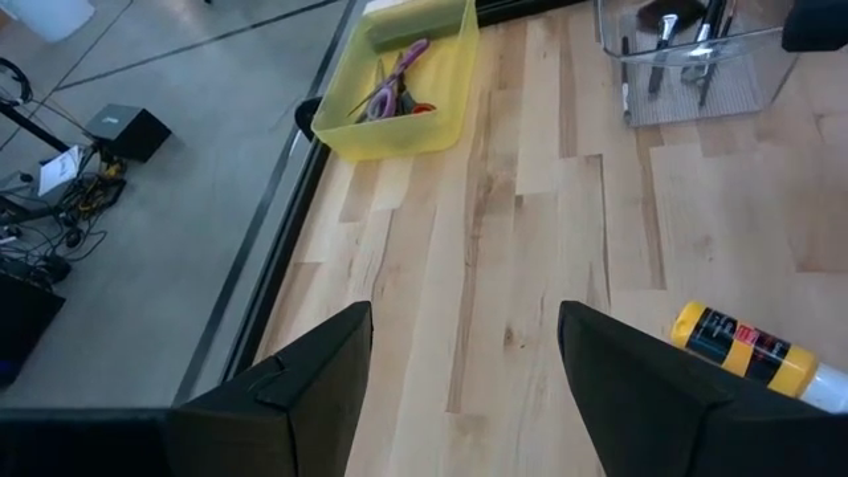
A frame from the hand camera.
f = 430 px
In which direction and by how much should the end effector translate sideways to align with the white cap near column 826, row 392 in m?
Close to 0.229 metres right.
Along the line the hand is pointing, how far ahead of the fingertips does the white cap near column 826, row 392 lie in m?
Estimated 0.114 metres.
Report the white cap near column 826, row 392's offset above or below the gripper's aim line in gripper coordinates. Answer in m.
It's 0.117 metres down in the gripper's frame.
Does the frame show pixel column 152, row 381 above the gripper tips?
No.
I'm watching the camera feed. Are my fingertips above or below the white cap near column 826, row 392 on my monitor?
In the photo, the fingertips are above the white cap near column 826, row 392.
